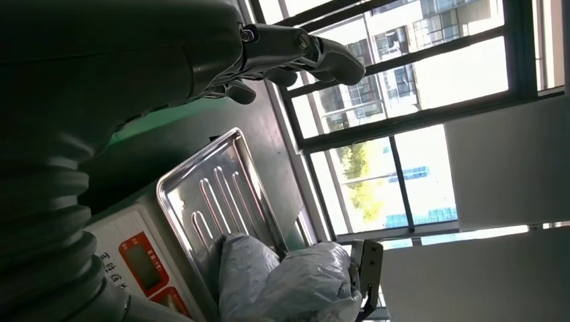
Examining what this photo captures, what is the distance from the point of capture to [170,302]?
309mm
